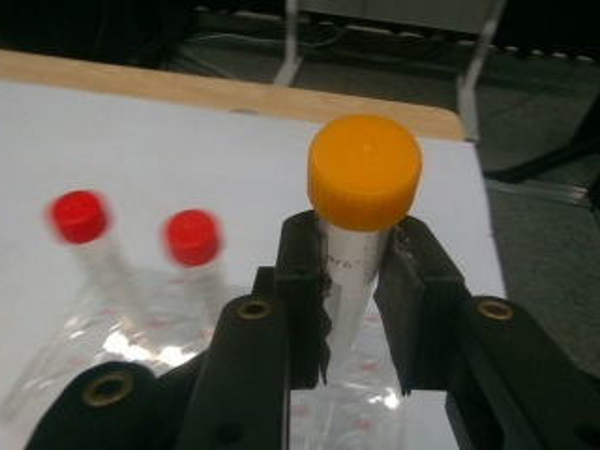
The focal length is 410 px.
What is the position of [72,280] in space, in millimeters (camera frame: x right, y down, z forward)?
(-157, 38, 283)

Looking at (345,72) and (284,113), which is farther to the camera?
(345,72)

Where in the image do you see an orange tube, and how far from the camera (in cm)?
(362, 201), 6.1 cm

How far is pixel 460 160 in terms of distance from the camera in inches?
15.17

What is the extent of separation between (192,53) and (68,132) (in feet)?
5.283

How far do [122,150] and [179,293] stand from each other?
173 mm

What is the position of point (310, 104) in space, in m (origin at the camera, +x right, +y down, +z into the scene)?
(0.012, -0.143, 0.482)

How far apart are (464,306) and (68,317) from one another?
0.875 feet

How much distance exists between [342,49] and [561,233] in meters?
1.245

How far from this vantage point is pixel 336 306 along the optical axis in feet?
0.324

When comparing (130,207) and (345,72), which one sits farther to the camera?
(345,72)

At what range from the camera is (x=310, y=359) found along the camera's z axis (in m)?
0.080

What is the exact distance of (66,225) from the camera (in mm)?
152

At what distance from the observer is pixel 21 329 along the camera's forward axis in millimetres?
258

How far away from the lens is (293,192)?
0.350 metres

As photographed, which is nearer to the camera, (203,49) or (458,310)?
(458,310)

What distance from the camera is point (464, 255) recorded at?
0.307 meters

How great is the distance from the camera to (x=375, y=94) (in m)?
1.625
